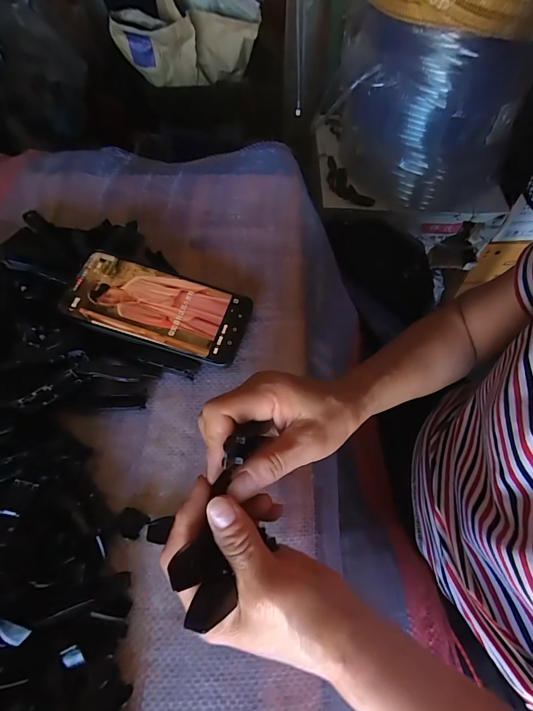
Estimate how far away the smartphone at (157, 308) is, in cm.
33.5
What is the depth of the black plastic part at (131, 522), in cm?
26.9
